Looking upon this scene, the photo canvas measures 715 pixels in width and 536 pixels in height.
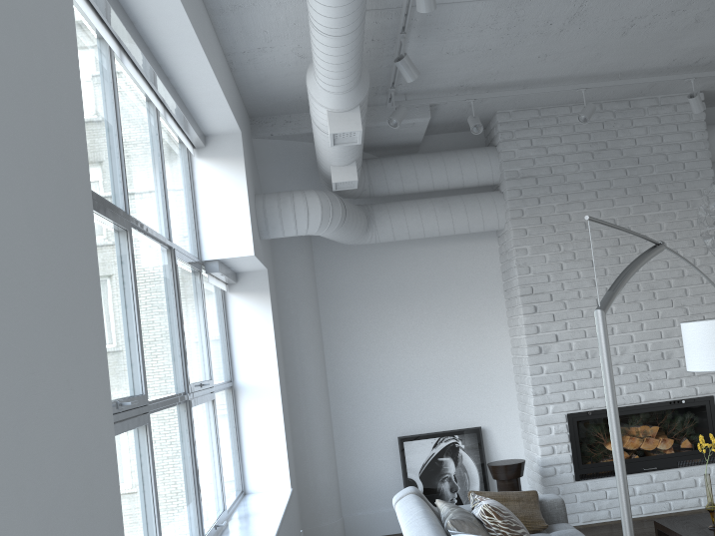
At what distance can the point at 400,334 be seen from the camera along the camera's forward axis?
7259mm

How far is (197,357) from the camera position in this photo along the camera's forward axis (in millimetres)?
21535

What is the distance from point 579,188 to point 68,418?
5.79 m

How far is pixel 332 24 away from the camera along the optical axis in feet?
11.1

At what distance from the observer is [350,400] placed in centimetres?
720

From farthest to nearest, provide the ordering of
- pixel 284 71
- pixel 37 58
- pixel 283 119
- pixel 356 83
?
1. pixel 283 119
2. pixel 284 71
3. pixel 356 83
4. pixel 37 58

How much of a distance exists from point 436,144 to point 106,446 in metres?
5.97

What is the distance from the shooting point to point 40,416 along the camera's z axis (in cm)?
138

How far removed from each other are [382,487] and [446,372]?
1064 mm

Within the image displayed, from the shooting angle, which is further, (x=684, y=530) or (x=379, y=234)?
(x=379, y=234)

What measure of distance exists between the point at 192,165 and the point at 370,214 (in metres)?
1.76

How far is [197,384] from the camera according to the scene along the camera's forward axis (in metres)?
4.77

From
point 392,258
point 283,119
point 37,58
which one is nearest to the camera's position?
point 37,58

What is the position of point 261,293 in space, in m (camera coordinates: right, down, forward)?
(-0.69, 0.19, 6.38)

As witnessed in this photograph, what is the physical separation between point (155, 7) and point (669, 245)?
4.63 meters

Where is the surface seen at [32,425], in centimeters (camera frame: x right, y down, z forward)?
(-48, 23, 134)

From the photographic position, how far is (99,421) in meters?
1.69

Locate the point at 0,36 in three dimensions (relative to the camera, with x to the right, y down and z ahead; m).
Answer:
(-0.55, -0.36, 1.41)

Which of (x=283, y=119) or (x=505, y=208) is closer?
(x=283, y=119)

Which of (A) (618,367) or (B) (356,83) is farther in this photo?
(A) (618,367)

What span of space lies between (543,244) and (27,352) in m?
5.75

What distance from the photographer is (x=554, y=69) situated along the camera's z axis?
592cm

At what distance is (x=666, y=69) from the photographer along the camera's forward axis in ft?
20.3
